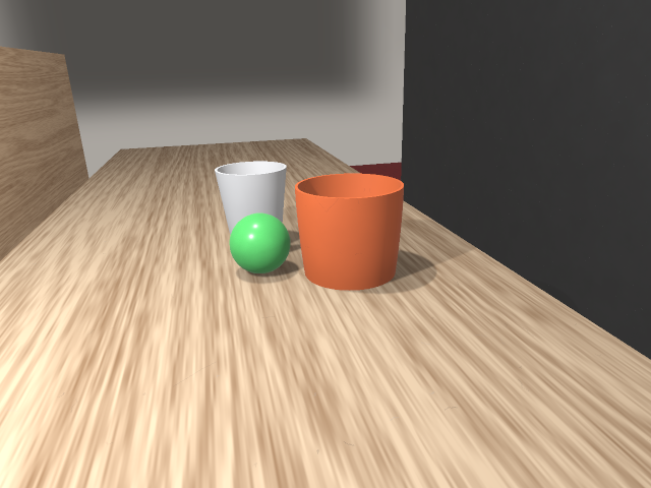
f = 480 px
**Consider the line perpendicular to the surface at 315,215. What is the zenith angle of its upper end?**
around 88°

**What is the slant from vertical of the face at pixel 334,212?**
around 2°

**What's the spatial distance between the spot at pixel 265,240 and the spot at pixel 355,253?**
around 9.6 cm

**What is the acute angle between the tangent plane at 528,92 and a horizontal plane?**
around 90°

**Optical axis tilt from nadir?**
around 70°

